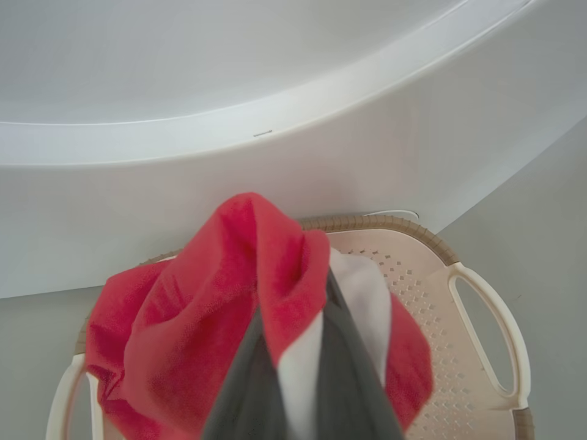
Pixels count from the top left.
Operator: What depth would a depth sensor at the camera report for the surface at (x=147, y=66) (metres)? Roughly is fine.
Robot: 0.13
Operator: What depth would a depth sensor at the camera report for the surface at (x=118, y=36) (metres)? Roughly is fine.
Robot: 0.12
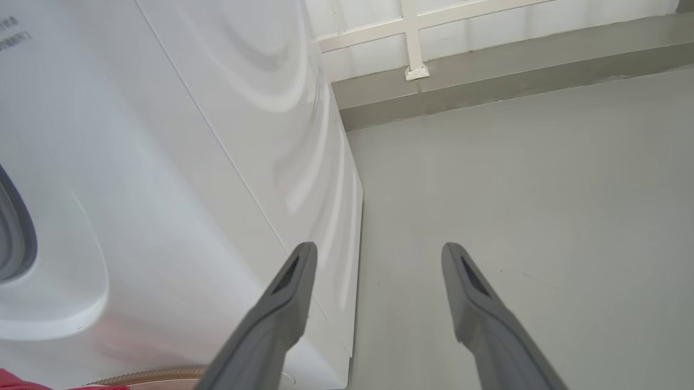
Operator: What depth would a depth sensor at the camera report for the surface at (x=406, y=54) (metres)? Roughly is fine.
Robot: 0.96
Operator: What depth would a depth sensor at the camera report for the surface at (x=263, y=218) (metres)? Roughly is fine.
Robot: 0.27
